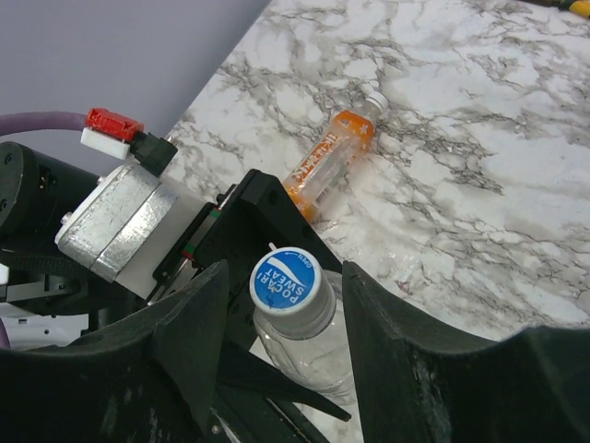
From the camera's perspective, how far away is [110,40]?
1.893 ft

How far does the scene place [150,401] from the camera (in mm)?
71

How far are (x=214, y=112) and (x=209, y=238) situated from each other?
0.547m

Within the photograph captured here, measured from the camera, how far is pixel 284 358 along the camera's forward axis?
0.175 meters

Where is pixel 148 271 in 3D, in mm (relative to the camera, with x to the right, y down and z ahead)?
(-72, 23, 174)

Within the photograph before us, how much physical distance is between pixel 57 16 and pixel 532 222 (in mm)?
700

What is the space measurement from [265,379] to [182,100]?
0.660 m

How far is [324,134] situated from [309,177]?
2.66 inches

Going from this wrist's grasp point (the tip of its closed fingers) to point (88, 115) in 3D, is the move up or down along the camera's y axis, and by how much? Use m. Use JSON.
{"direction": "up", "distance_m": 0.063}

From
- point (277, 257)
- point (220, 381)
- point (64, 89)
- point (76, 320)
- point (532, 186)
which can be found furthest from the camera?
point (64, 89)

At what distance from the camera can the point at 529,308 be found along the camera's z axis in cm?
40.9

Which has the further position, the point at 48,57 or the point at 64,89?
the point at 64,89

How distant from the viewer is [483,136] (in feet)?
1.588

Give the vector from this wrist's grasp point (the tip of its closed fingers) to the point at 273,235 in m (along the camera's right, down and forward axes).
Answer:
(-0.008, -0.013, 0.061)

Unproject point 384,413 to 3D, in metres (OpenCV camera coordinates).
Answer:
(0.018, 0.038, 0.073)

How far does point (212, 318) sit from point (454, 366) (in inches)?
3.53

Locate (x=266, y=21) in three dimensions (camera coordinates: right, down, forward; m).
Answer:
(-0.060, -0.393, 0.697)

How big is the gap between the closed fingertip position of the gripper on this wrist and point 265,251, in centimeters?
7.5

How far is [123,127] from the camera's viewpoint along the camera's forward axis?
144 millimetres

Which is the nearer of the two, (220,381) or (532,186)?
(220,381)

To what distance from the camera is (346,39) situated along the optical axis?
0.614 meters

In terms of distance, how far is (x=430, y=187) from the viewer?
49.0cm

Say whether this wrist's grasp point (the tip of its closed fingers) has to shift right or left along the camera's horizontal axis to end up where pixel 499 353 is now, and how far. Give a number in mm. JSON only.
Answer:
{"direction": "right", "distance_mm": 27}

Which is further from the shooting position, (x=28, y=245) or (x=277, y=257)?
(x=28, y=245)

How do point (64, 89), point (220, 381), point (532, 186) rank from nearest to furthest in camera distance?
point (220, 381), point (532, 186), point (64, 89)

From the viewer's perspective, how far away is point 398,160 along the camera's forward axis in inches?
20.38

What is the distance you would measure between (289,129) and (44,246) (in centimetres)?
46.1
